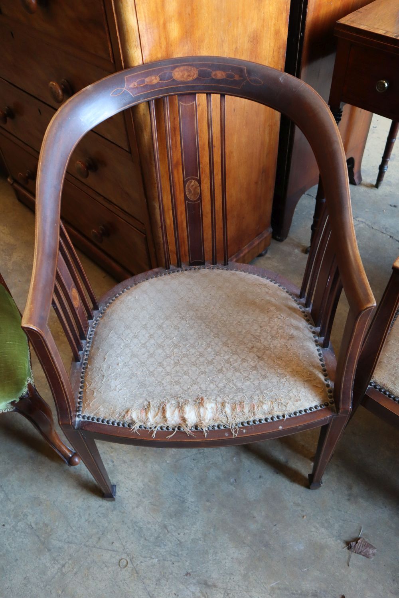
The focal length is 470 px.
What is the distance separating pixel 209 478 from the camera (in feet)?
4.15

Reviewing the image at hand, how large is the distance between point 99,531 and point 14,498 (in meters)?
0.26

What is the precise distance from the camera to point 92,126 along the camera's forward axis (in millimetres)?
934

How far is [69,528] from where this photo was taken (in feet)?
3.92

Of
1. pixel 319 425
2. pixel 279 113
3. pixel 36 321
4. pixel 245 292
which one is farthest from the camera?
pixel 279 113

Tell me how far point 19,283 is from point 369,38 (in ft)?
4.66

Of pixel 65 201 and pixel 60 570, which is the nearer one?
pixel 60 570

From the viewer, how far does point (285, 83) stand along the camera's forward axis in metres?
0.95

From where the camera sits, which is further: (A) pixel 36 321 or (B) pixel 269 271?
(B) pixel 269 271

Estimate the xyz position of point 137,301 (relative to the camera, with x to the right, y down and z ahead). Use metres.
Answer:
(-0.15, 0.01, 1.09)

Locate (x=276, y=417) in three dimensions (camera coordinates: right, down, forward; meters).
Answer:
(0.15, 0.23, 0.90)

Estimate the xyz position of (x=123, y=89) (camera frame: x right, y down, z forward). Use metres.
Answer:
(-0.16, -0.43, 0.95)

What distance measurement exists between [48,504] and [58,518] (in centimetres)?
5

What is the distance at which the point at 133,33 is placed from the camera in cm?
95

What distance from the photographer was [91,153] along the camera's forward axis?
4.37 ft

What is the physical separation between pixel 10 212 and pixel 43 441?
3.90 feet

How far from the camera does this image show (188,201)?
112 centimetres

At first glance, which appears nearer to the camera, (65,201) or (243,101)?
(243,101)

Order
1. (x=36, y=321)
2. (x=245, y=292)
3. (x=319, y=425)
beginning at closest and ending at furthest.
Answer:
(x=36, y=321), (x=319, y=425), (x=245, y=292)

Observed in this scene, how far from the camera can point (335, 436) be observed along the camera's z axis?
3.28 ft

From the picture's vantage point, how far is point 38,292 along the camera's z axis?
0.76m

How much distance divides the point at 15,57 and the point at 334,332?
130 cm

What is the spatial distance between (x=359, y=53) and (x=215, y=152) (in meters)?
0.43
